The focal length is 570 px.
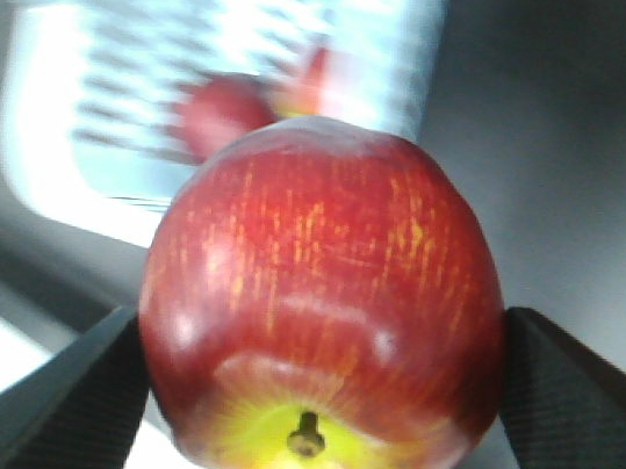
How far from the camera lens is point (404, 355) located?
0.286 feet

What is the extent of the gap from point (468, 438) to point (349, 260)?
0.038m

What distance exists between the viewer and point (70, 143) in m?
0.322

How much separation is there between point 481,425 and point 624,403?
0.031 m

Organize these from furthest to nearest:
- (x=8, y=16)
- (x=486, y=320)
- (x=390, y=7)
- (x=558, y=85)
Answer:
(x=8, y=16) → (x=558, y=85) → (x=390, y=7) → (x=486, y=320)

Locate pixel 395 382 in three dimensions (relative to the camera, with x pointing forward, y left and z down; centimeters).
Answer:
(8.8, -1.2, 2.2)

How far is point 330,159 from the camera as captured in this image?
0.358 feet

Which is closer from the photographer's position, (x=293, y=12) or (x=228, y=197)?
(x=228, y=197)

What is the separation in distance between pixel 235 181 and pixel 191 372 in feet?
0.111

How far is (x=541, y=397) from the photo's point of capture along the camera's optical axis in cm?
10.3

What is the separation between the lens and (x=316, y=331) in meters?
0.085

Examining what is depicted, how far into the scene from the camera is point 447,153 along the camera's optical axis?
364 mm

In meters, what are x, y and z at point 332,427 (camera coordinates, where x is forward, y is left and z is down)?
(0.096, -0.003, 0.031)

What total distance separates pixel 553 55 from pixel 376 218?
293 mm

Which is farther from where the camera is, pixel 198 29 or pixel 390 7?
pixel 198 29

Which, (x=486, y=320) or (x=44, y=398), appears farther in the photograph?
(x=486, y=320)

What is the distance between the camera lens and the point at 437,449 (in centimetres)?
10.9

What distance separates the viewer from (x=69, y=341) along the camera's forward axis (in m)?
0.445

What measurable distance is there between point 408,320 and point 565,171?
278 millimetres

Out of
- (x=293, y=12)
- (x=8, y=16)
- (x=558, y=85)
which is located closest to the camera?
(x=558, y=85)

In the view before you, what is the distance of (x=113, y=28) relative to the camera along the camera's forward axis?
1.095ft

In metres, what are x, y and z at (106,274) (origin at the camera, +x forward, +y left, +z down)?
(0.469, 0.163, 0.032)

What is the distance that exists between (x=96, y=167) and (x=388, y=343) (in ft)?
0.924
